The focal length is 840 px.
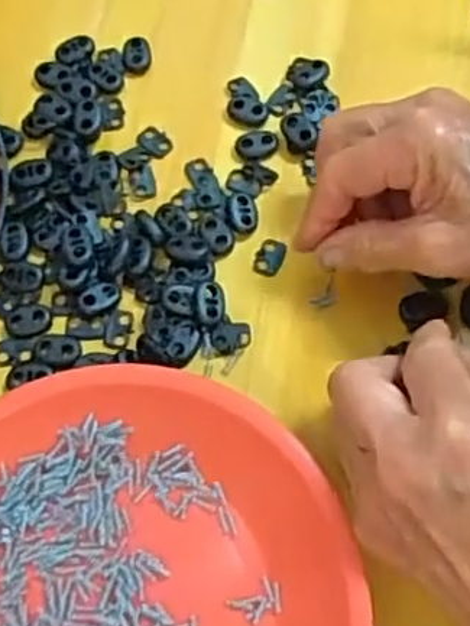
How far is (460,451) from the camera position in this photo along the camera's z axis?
283 millimetres

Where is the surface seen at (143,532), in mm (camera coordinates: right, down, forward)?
(-38, 91, 358)

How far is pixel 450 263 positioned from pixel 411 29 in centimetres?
17.9

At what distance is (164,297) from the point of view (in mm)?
392

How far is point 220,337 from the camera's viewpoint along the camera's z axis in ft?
1.267

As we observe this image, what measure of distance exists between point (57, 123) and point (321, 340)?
0.172m

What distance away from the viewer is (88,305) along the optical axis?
15.42 inches

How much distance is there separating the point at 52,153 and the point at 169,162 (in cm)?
5.9

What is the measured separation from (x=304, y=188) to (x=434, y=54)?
0.111 m

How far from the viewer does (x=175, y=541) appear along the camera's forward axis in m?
0.358

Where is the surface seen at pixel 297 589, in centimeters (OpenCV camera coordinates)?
(2.5, 11.0, 34.4)

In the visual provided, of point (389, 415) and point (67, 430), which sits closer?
point (389, 415)

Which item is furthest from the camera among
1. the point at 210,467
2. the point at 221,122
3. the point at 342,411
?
the point at 221,122

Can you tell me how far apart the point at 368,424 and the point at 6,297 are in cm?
18.5

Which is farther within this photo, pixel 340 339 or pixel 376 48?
pixel 376 48

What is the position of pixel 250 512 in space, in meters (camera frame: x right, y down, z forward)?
(0.007, 0.083, 0.359)

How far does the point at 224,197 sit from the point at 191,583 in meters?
0.178

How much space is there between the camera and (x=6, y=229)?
409 millimetres

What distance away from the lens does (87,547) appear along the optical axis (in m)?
0.357

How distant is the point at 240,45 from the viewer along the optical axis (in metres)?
0.452

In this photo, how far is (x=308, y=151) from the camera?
0.420 metres

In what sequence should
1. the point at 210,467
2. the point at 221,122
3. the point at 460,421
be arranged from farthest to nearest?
the point at 221,122 → the point at 210,467 → the point at 460,421

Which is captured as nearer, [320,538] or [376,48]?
[320,538]
